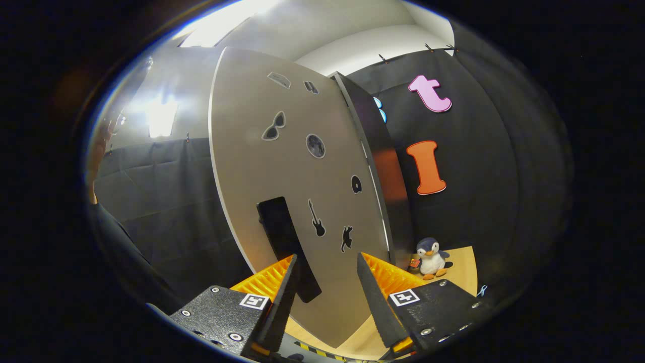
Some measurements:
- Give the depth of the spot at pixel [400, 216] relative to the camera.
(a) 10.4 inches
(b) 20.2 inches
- b
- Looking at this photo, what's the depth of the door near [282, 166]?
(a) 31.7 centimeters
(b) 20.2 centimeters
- b
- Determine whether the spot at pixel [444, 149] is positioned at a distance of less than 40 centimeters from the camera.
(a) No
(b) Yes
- a
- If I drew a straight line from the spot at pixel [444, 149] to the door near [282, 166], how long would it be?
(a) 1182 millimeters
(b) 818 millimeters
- b
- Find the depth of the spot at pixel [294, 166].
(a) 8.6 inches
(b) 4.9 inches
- a
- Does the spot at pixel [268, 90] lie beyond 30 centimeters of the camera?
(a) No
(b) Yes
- a
